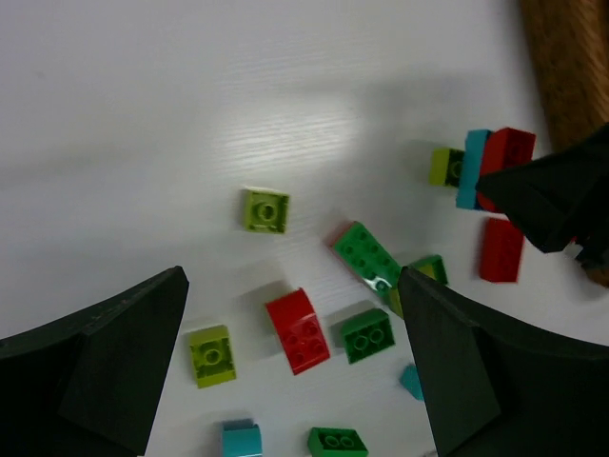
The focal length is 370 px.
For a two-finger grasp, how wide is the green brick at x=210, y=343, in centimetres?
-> 2.9 centimetres
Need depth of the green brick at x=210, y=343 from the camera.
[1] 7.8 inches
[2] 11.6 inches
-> 2
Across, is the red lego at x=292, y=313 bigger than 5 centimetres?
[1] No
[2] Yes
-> 1
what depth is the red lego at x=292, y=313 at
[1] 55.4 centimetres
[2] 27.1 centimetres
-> 2
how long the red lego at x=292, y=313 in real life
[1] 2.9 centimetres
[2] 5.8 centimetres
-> 2
